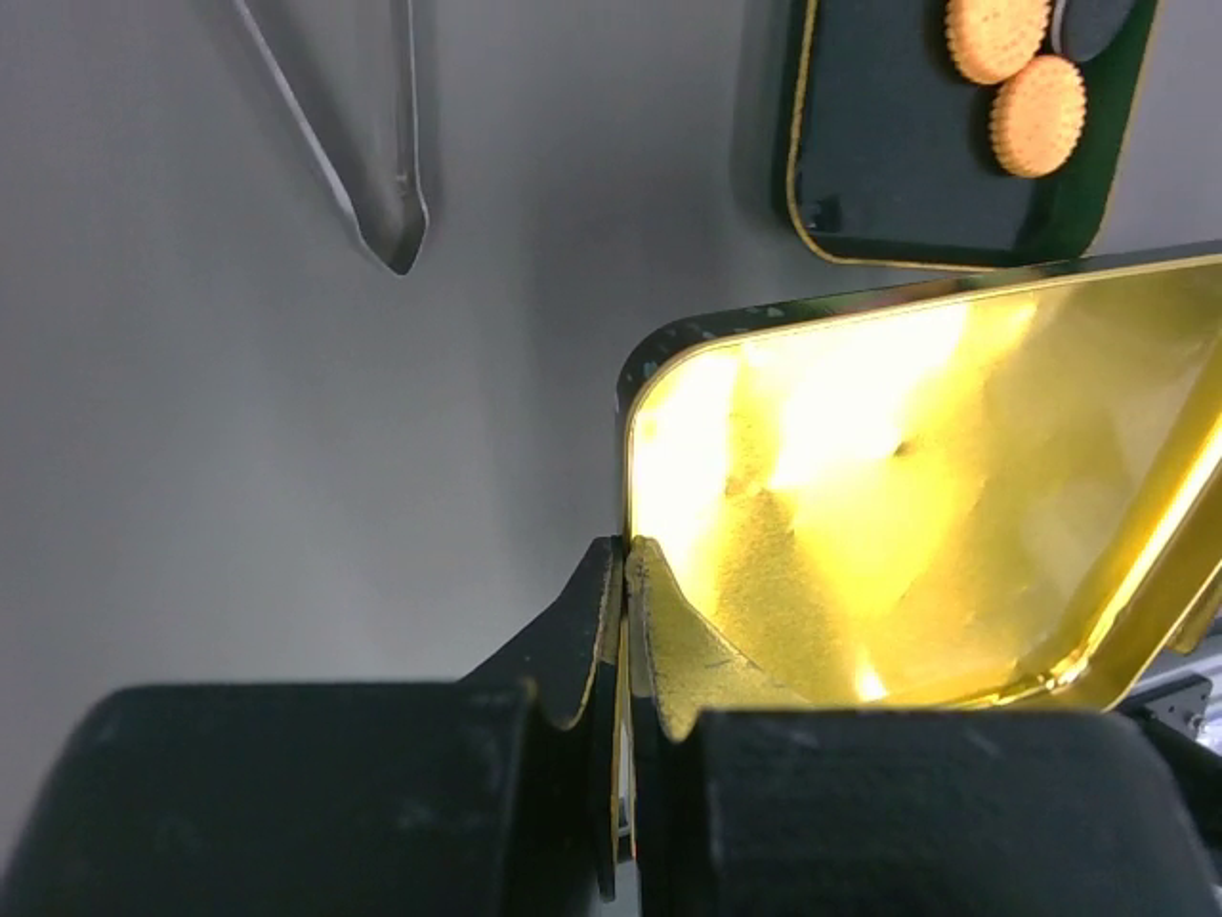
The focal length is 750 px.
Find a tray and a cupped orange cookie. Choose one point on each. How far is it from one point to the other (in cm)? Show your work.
Tray: pixel (898, 180), depth ≈ 30.9 cm
Cupped orange cookie: pixel (1037, 119), depth ≈ 31.4 cm
Difference in the image plane ≈ 6.8 cm
Depth difference = 31.4 - 30.9 = 0.5 cm
Distance = √(difference in the image plane² + depth difference²) = √(6.8² + 0.5²) = 6.8 cm
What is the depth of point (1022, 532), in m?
0.194
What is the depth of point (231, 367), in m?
0.229
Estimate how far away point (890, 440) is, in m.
0.162
